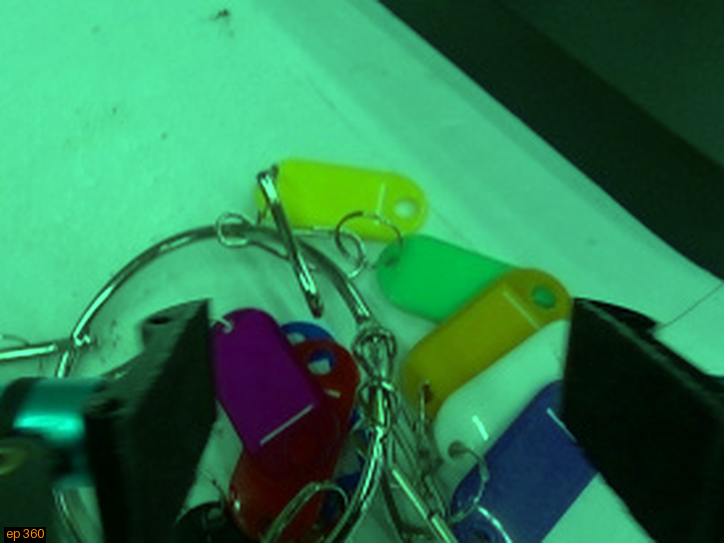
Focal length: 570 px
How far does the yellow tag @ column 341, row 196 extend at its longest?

4.2 cm, roughly.

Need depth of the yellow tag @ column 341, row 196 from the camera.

Roughly 15.9 cm from the viewpoint.

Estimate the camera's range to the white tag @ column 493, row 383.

Somewhere near 13.1 cm.

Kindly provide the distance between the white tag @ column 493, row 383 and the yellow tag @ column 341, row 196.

Straight line: 6.6 cm.

